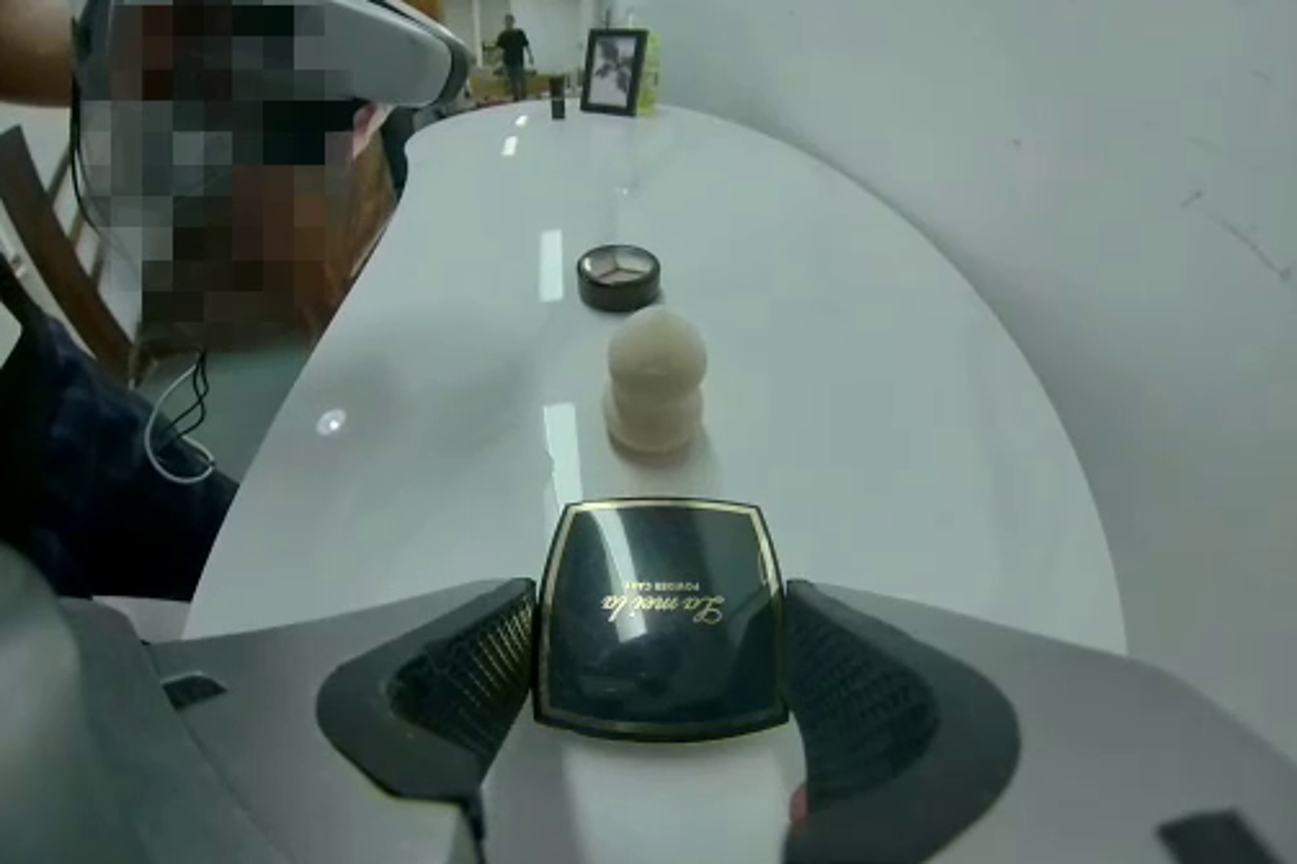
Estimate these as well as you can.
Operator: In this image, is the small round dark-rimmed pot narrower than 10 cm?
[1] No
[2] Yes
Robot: [2] Yes
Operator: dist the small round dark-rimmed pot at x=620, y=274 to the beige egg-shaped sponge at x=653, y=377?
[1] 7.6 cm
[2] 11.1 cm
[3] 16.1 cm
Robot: [2] 11.1 cm
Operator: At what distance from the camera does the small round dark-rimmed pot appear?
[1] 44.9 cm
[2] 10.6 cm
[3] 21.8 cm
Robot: [3] 21.8 cm
